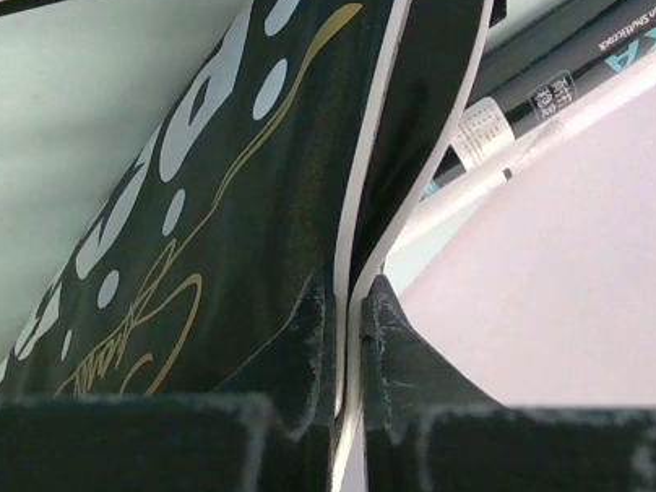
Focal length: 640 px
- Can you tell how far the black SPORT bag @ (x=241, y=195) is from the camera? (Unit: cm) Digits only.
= 19.8
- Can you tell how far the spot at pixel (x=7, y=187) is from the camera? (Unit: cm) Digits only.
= 35.4
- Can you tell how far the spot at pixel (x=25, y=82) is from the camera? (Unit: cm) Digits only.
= 29.6
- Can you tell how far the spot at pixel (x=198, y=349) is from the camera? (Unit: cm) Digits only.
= 19.2
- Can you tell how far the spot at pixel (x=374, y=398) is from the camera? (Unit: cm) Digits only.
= 8.1
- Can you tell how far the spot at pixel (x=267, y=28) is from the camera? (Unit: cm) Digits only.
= 22.7
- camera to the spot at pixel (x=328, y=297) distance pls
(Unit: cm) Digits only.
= 12.7
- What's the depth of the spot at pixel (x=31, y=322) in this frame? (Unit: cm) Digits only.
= 46.8
